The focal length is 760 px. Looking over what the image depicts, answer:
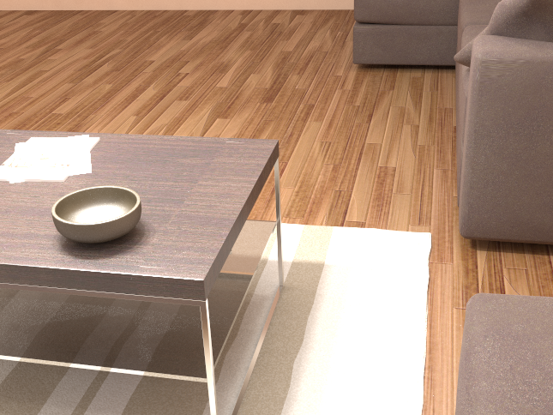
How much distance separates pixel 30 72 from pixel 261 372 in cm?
376

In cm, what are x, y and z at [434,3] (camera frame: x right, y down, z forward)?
(96, -124, 469)

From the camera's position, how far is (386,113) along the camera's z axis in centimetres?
425

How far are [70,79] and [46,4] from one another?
2.45 m

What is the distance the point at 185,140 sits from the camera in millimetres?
2463

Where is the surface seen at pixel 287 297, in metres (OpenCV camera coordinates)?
(0.04, 0.31, 2.61)

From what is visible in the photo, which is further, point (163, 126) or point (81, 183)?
point (163, 126)

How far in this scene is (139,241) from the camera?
1.86 metres

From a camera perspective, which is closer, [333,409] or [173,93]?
[333,409]

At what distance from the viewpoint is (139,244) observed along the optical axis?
72.7 inches

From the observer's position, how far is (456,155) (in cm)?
369

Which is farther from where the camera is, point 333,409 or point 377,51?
point 377,51

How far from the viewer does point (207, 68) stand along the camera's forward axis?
17.1 feet

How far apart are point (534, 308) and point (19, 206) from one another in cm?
134

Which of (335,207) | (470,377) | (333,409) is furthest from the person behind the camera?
(335,207)

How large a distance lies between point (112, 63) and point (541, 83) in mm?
3604

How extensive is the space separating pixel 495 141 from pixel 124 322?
1.41 metres

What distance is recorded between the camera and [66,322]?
206 cm

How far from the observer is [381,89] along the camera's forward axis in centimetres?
464

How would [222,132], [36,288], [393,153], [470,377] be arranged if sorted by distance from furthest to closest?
[222,132], [393,153], [36,288], [470,377]

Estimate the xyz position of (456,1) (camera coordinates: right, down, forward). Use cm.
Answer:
(109, -124, 466)

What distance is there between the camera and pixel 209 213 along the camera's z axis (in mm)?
1986

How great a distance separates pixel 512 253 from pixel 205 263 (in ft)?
4.94
